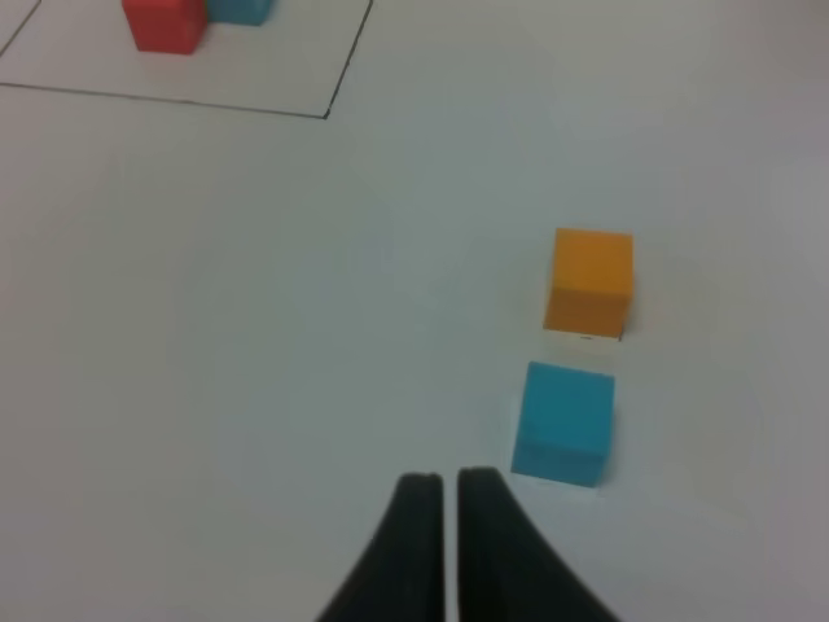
Measured only along the gripper's pointing direction, how far away from the fingertips is the orange cube at (591, 288)? Answer in centimetres. Tell me briefly.
Still 26.9cm.

Is the pointing axis of your fingers within 5cm of the orange cube at (591, 288)?
No

State whether the cyan-blue block at (565, 428) appears left or right of the gripper. Tell me briefly.
The cyan-blue block at (565, 428)? right.

How far in front of the tool tip does the cyan-blue block at (565, 428) sit along the tool axis, ignoring sideways offset? Answer in centimetres. Tell me briefly.
20.5cm more.

